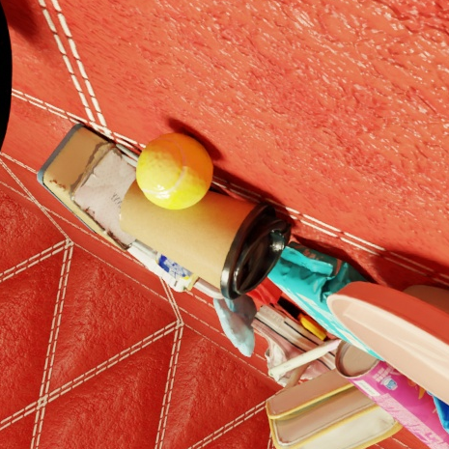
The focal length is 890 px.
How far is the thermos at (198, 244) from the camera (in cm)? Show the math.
Opposite edges: (131, 184), (269, 272)
Physical size across the line of sight ≈ 14.9 cm
Size in pixels = √((269 − 131)² + (272 − 184)²) = 164 px
Depth = focal length × physical size ÷ size in pixels = 890 × 14.9 ÷ 164 = 80.9 cm
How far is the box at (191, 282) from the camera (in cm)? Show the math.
Opposite edges: (126, 249), (278, 298)
Physical size across the line of sight ≈ 20.7 cm
Size in pixels = √((278 − 126)² + (298 − 249)²) = 160 px
Depth = focal length × physical size ÷ size in pixels = 890 × 20.7 ÷ 160 = 115.1 cm
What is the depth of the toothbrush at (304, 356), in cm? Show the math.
Opposite edges: (269, 374), (340, 341)
Physical size across the line of sight ≈ 10.2 cm
Size in pixels = √((340 − 269)² + (374 − 341)²) = 78 px
Depth = focal length × physical size ÷ size in pixels = 890 × 10.2 ÷ 78 = 116.4 cm
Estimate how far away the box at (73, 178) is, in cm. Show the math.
Opposite edges: (42, 166), (135, 241)
Physical size across the line of sight ≈ 14.1 cm
Size in pixels = √((135 − 42)² + (241 − 166)²) = 119 px
Depth = focal length × physical size ÷ size in pixels = 890 × 14.1 ÷ 119 = 105.5 cm
